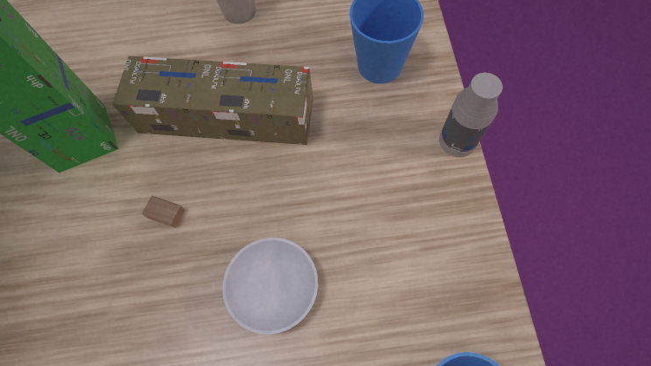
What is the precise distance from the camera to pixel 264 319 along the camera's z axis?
42.9 centimetres

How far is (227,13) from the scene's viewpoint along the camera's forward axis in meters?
0.575

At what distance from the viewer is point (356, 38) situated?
19.03 inches

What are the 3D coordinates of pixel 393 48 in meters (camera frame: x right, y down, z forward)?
(0.075, -0.149, 0.469)

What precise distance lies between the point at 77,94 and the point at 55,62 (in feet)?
0.122

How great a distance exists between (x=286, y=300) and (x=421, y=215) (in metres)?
0.174

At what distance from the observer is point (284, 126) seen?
18.82 inches

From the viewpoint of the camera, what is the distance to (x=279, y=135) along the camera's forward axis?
19.68 inches

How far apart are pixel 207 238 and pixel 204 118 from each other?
0.135 meters

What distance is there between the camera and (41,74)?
0.391 m

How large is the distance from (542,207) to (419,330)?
0.842 meters

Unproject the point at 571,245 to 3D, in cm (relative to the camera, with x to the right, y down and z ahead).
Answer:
(63.0, 15.9, 107.3)

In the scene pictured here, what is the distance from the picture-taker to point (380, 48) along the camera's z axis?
1.539 feet

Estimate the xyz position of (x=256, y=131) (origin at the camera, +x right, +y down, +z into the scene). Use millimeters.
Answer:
(-80, -60, 496)

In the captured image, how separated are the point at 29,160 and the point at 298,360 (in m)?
0.399

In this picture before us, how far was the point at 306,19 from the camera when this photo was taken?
1.941ft

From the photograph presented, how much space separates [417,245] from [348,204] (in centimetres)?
8.9

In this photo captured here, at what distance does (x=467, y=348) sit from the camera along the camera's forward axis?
42.0cm
